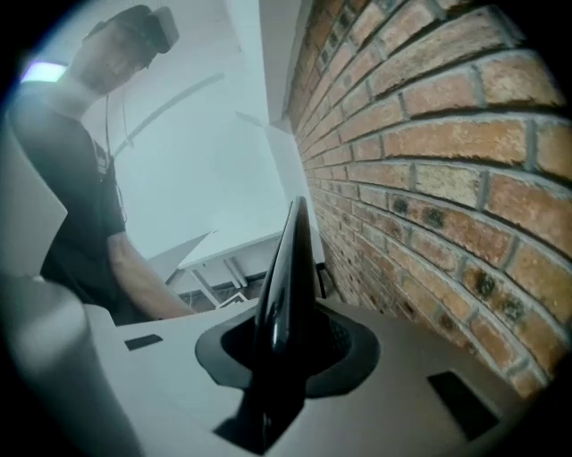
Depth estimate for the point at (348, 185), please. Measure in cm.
About 40.7 cm.
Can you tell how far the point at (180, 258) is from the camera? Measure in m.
About 0.844 m from the camera.
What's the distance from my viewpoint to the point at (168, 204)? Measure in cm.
About 109.5 cm from the camera.
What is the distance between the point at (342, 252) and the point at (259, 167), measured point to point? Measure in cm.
Looks like 87.8 cm.
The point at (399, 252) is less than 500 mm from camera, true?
Yes
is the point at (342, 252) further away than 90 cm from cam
No
